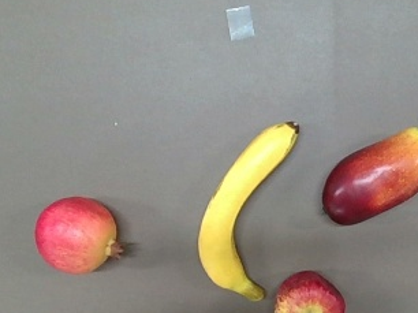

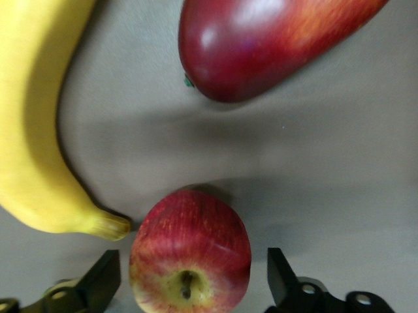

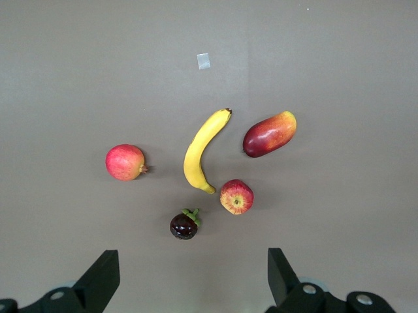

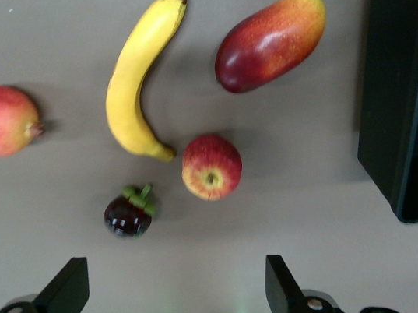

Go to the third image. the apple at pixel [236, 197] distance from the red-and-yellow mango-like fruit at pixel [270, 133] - 0.14 m
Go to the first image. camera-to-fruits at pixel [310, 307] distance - 0.49 m
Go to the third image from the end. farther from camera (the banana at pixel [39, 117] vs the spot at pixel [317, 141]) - The spot at pixel [317, 141]
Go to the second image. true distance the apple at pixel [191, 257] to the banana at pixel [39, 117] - 0.11 m
